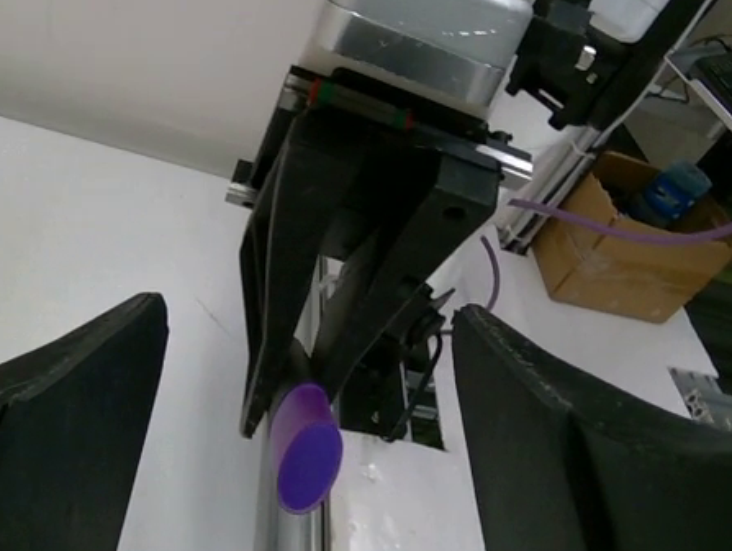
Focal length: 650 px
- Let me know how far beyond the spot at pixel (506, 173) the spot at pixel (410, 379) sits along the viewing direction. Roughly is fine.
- 52 cm
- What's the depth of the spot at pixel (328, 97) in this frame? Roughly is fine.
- 18 cm
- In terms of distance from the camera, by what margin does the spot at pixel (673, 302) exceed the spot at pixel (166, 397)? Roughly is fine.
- 36 cm
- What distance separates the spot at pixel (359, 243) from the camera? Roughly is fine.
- 24 cm
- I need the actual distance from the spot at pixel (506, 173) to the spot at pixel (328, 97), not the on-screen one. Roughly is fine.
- 6 cm
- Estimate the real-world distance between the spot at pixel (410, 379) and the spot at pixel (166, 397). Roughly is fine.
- 27 cm
